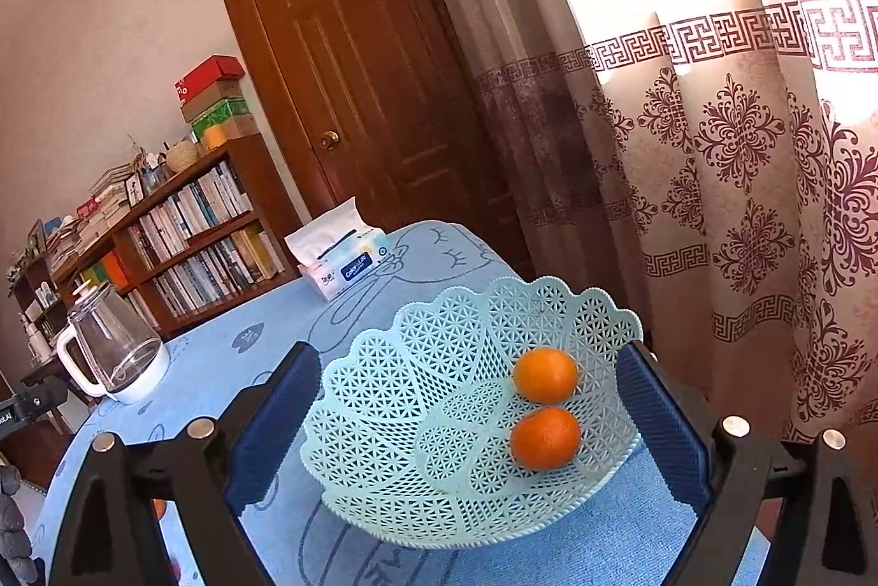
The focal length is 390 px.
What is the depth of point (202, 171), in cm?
120.1
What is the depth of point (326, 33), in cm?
125.2
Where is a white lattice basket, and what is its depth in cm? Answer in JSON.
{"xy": [410, 423], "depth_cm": 26.3}
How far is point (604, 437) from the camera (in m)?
0.189
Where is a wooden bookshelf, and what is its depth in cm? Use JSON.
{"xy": [247, 155], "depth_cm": 123.1}
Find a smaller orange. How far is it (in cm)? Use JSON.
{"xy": [545, 438], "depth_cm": 18.6}
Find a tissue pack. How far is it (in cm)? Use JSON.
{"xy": [336, 248], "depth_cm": 55.1}
